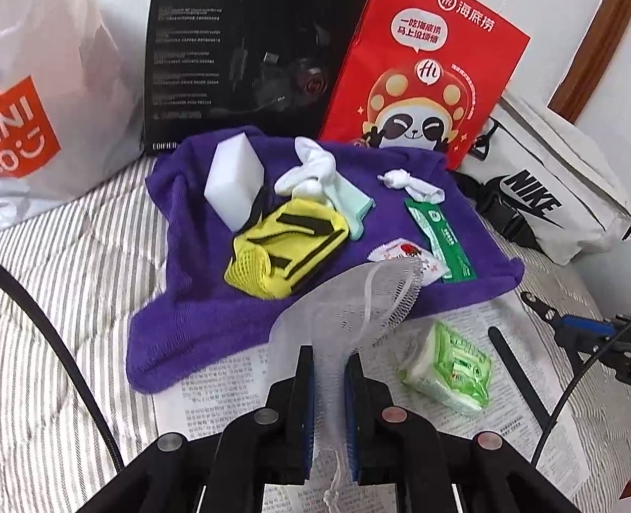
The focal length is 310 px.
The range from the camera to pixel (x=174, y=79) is 26 cm.
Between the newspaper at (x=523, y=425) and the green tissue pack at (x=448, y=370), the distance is 12 cm.
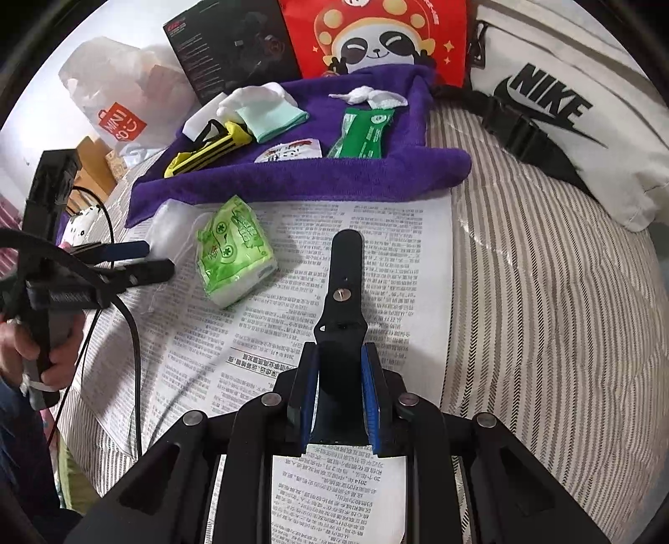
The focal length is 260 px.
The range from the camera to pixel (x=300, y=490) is 11 cm.
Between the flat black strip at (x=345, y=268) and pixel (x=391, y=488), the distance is 13 cm.
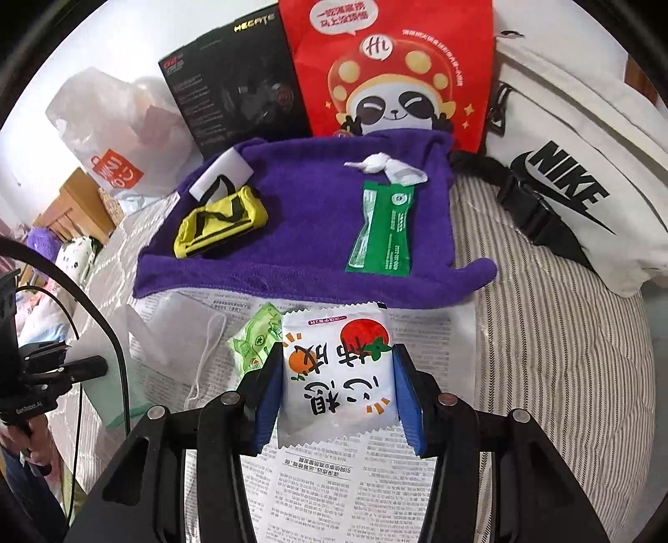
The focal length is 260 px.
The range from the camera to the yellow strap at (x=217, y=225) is 25 cm.
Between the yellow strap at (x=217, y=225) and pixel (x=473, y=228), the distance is 27 cm.
